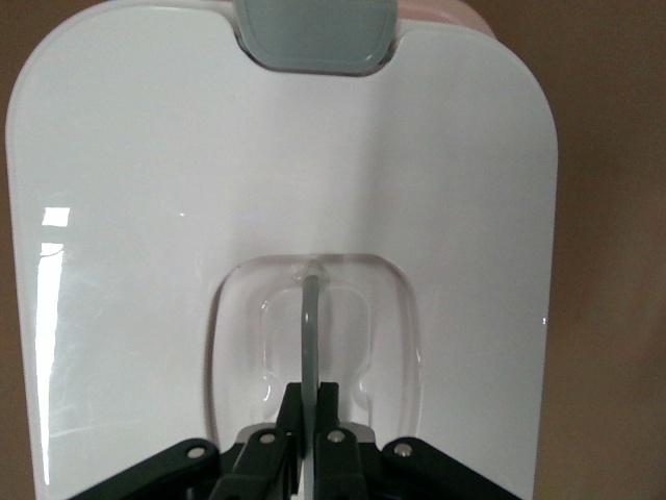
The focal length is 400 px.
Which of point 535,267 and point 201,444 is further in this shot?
point 535,267

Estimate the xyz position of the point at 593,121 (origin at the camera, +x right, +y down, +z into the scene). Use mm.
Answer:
(254, -131, 394)

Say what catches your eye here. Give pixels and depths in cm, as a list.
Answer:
- lid [135, 208]: 17.9 cm
- thin handle [310, 333]: 16.5 cm
- grey clip [315, 36]: 18.2 cm

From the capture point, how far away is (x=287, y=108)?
183 millimetres

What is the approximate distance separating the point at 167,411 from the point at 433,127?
0.606 feet

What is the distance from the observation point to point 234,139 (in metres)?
0.181

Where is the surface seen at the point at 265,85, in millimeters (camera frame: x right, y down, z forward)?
(-32, -76, 180)

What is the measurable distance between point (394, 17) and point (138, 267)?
16.4cm

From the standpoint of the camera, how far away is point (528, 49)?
0.375m

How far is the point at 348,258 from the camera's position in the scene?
19.8 cm

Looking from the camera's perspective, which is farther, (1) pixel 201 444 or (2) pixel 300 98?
(2) pixel 300 98

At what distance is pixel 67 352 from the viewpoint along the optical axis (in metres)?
0.181

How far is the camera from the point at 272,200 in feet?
0.614

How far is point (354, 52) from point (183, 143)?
0.288 feet

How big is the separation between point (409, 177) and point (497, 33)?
270 mm

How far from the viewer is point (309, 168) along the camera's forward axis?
18.7 centimetres

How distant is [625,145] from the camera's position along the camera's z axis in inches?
15.79

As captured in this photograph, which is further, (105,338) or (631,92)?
(631,92)
